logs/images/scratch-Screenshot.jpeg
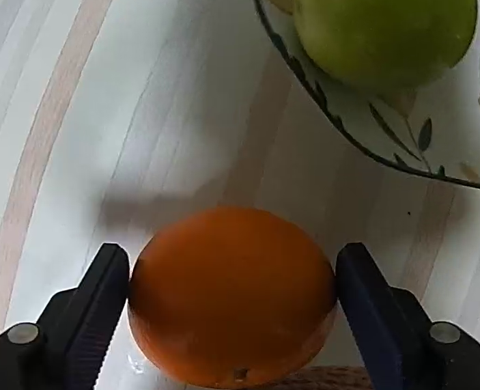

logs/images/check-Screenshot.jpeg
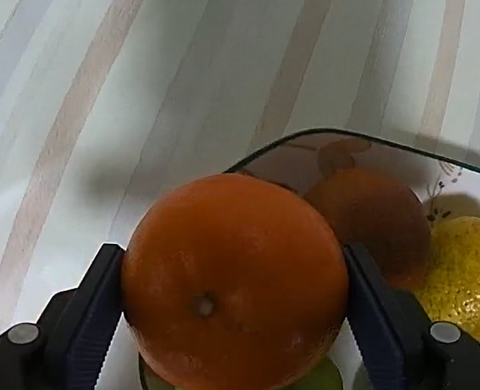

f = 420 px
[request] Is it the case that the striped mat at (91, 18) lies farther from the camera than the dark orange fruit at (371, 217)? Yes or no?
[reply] yes
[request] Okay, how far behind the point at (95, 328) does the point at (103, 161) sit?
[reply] 8.6 cm
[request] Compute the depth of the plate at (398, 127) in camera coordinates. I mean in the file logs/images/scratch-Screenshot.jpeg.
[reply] 14.1 cm
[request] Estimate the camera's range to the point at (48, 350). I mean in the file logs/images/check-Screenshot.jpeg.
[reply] 7.0 cm
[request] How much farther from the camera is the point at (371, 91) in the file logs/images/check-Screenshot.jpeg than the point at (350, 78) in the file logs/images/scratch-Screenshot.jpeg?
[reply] 7.5 cm
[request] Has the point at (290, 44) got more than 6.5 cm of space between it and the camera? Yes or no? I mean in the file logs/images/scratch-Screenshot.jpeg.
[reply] yes
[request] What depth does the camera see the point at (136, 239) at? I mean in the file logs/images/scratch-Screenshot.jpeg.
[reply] 15.6 cm
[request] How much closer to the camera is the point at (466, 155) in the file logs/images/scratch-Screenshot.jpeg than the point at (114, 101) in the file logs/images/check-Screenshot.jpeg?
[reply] 3.2 cm
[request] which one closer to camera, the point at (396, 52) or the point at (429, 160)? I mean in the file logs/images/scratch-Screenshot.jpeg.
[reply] the point at (396, 52)
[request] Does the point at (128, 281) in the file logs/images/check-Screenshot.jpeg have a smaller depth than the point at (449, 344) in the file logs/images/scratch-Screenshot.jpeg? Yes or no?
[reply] no
